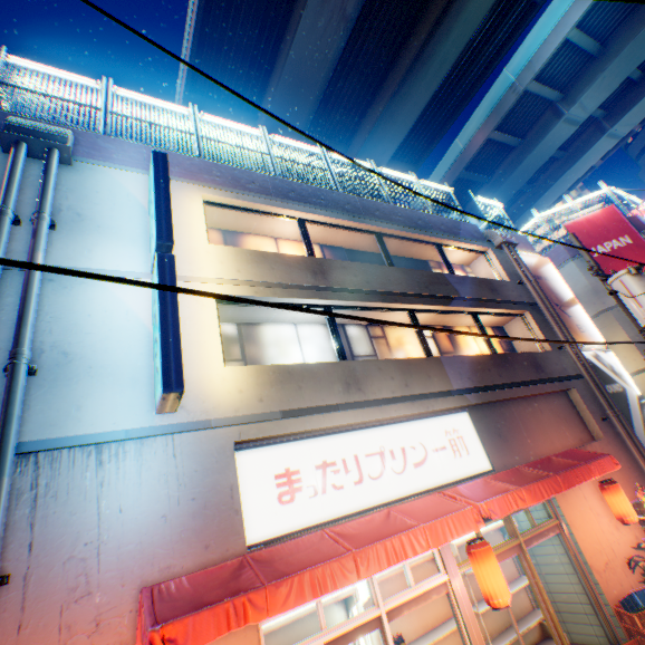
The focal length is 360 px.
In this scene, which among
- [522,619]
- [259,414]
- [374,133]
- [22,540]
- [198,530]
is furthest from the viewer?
[374,133]

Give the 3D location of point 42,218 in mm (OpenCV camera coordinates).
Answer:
(-4796, -1797, 6215)

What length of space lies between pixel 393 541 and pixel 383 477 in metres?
1.84

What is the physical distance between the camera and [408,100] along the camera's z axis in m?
21.7

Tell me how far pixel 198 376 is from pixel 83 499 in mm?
2272

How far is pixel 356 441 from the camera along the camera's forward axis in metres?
7.31

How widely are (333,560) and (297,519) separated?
4.40ft

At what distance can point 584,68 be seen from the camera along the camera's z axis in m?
22.9

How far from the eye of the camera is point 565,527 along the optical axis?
8.39 metres

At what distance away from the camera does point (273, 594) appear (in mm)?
4351

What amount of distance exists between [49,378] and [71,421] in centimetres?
74

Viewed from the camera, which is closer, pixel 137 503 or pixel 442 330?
pixel 442 330

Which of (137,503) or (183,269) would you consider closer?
(137,503)

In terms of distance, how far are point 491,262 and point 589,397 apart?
5857 mm

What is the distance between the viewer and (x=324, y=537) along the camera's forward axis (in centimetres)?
554

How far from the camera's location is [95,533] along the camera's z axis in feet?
15.4

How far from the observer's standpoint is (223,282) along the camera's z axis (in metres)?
7.64

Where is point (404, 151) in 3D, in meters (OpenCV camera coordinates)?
(6.33, -13.17, 27.05)

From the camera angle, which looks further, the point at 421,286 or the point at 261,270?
the point at 421,286

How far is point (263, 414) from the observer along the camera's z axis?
256 inches

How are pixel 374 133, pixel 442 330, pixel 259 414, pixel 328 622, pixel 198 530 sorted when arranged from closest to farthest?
1. pixel 442 330
2. pixel 198 530
3. pixel 259 414
4. pixel 328 622
5. pixel 374 133

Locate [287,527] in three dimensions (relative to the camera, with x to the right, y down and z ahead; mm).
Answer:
(-568, 3350, 5928)

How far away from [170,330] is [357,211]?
307 inches
